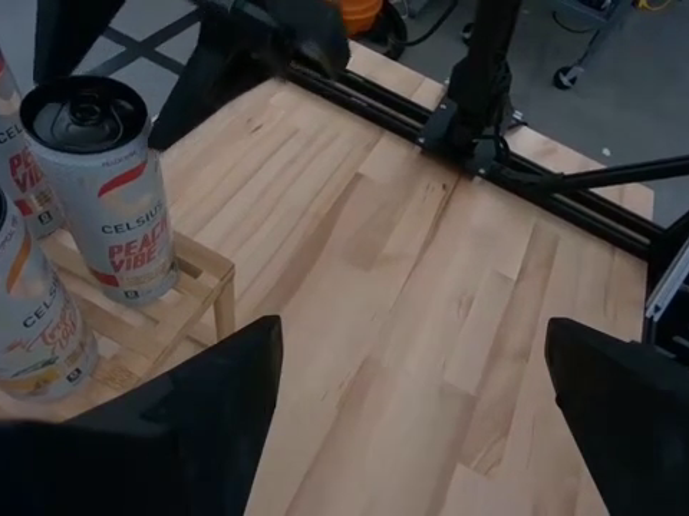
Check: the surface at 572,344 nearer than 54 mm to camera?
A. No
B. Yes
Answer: A
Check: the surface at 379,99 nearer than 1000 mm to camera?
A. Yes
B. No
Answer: A
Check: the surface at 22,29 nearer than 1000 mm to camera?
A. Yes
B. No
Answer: B
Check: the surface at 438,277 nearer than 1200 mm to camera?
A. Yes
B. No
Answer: A
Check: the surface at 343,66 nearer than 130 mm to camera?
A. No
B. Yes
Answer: A
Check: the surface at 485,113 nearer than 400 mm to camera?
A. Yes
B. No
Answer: B
